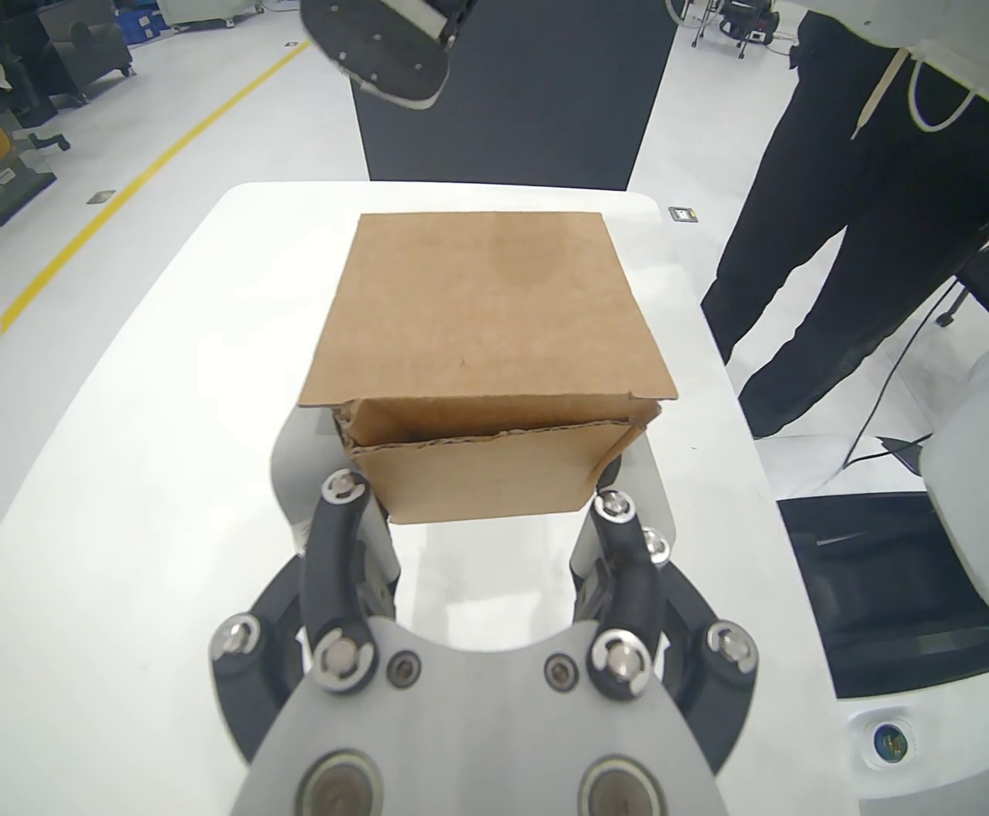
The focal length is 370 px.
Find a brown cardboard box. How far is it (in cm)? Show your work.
Position in the image: (485, 364)
Edge pixels: (311, 370), (663, 362)
Size in the image = √((663 − 311)² + (370 − 362)²) = 352 px
Real size ≈ 8.2 cm
Distance = focal length × real size ÷ size in the image = 370 × 8.2 ÷ 352 = 8.6 cm
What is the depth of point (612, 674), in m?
0.057
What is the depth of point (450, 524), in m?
0.261
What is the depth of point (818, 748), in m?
0.184
